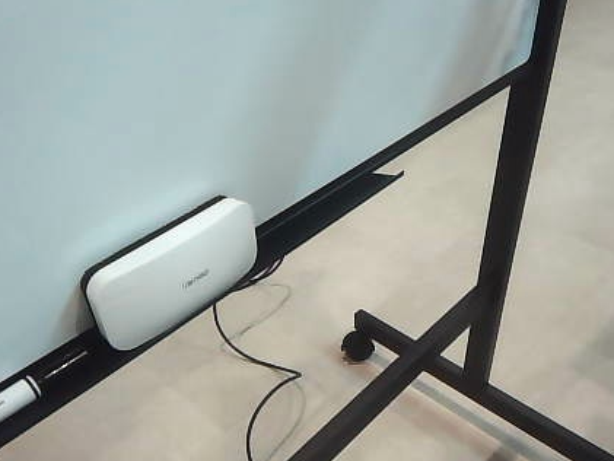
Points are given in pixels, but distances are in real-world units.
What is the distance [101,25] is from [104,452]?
98.5 cm

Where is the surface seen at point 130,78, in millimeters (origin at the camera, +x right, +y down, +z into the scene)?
(-102, -87, 390)

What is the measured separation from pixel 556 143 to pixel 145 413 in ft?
4.57

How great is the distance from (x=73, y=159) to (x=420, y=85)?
0.35 meters

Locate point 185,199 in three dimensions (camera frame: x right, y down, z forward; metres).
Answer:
(-0.083, -0.021, 0.456)

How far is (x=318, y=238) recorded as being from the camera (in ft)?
5.42

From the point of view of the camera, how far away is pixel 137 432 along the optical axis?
3.941 feet

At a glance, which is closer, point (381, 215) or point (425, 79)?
point (425, 79)

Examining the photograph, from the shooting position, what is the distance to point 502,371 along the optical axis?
4.158 feet

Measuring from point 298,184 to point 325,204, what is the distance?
0.03 m

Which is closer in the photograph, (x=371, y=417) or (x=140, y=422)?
(x=371, y=417)

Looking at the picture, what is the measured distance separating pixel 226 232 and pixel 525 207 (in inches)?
54.65

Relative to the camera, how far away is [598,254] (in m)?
1.53

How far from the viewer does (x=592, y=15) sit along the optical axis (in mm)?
2725

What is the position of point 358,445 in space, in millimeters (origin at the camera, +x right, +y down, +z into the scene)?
(90, 381, 1148)

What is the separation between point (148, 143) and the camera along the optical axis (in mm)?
416

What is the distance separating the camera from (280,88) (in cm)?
48.5

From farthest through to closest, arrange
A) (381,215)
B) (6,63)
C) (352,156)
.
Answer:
(381,215)
(352,156)
(6,63)

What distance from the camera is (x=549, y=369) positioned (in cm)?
126.3

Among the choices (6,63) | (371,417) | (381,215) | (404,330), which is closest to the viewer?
(6,63)

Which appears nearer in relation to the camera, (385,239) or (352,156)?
(352,156)

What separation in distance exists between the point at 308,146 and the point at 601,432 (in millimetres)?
898

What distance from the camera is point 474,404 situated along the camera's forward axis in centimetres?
120.4
